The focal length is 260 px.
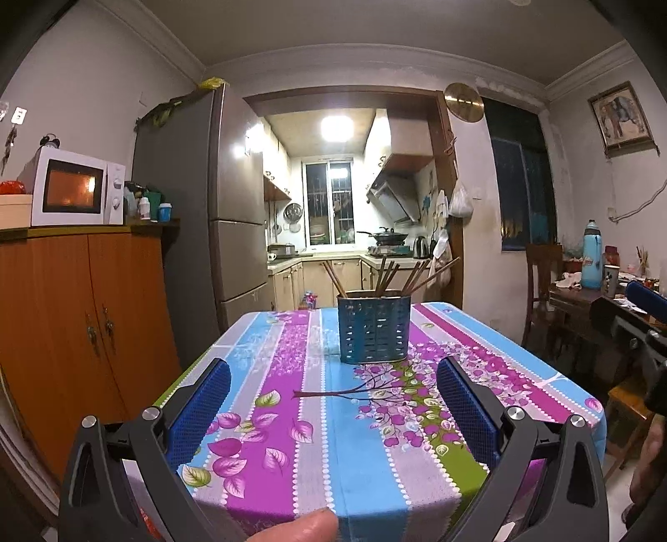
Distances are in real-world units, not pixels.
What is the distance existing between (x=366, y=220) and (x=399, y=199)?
137.7 cm

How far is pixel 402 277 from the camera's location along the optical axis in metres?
1.926

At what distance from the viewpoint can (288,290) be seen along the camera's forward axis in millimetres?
2431

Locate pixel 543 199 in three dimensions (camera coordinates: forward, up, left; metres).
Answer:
(1.636, 0.770, -1.898)

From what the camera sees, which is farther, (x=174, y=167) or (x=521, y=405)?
(x=174, y=167)

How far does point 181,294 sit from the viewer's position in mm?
1032

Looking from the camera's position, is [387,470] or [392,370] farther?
[392,370]

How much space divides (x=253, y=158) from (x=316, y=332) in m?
1.104

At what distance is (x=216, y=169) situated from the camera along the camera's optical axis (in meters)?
0.935

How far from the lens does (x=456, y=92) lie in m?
1.385

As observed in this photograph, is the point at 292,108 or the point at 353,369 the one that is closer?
the point at 353,369

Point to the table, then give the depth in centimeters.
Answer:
(417,480), 21.4 centimeters

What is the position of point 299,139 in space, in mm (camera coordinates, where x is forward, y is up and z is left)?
(2928, 1868, 428)

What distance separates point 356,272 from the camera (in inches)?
133.28

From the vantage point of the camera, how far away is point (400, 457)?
0.837 ft

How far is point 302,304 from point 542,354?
2531 millimetres

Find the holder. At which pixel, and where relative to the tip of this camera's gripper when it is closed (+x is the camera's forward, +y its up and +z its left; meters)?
[372, 333], offset (0.370, -0.062, -0.080)

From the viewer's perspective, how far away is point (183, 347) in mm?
1069

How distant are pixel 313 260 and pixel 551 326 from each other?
110.31 inches
